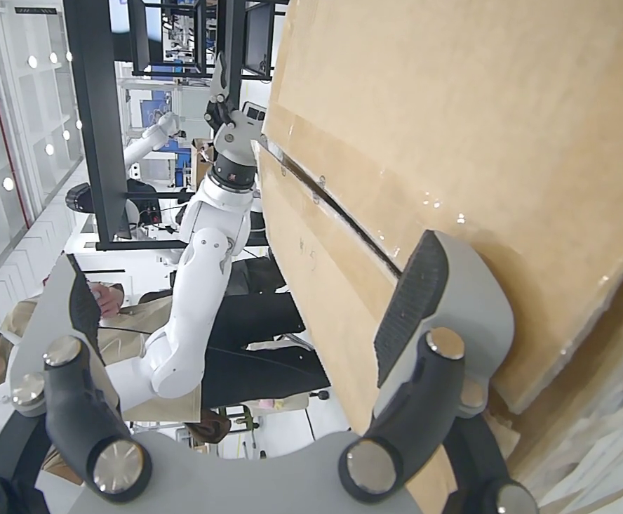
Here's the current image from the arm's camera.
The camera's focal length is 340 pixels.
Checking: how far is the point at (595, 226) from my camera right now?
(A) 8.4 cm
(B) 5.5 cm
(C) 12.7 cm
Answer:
A
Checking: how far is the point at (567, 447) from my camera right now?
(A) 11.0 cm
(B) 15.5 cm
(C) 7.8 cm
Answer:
A
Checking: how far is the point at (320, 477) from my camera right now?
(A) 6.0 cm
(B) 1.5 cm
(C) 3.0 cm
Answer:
A
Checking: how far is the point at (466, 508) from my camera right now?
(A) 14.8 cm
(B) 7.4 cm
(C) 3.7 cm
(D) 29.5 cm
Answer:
B
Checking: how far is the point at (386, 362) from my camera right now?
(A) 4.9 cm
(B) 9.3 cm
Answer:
B
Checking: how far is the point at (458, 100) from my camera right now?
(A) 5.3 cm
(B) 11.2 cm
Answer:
B
